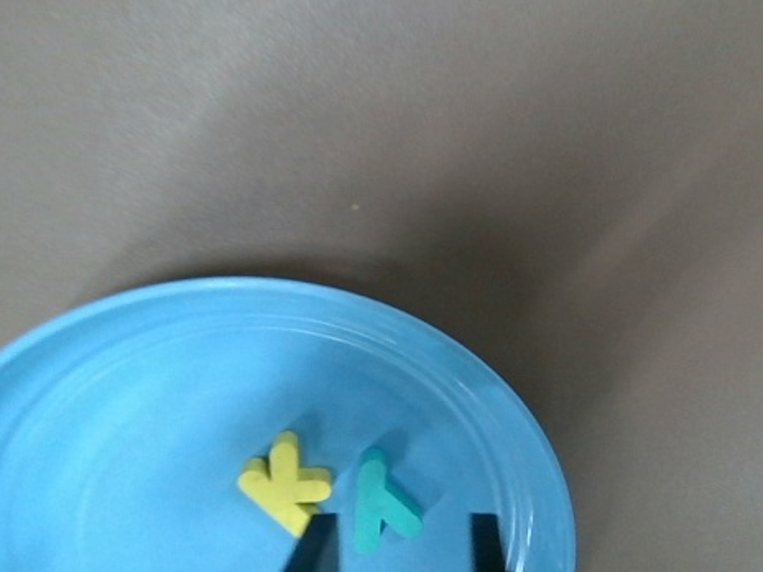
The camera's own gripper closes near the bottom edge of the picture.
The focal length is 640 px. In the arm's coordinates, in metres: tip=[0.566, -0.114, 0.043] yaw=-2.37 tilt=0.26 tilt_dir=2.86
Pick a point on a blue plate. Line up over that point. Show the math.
Blue plate: at (107, 451)
Spot straight below the gripper: (392, 465)
Error right in the image: about -0.086 m
Error up in the image: about 0.011 m
Image right, in the arm's axes = (cos(yaw), sin(yaw)) = (cos(-2.37), sin(-2.37)) = (-0.717, -0.697)
Image up, in the arm's axes = (-sin(yaw), cos(yaw)) = (0.697, -0.717)
Move = error right * image right + error up * image up = -0.086 * (-0.717, -0.697) + 0.011 * (0.697, -0.717) = (0.069, 0.052) m
Target = tip + move = (0.566, -0.114) + (0.069, 0.052) = (0.635, -0.062) m
Distance to move = sqrt(0.069^2 + 0.052^2) = 0.086 m
Lined up before moving (within 0.02 m)? 0.086 >= 0.02, so no
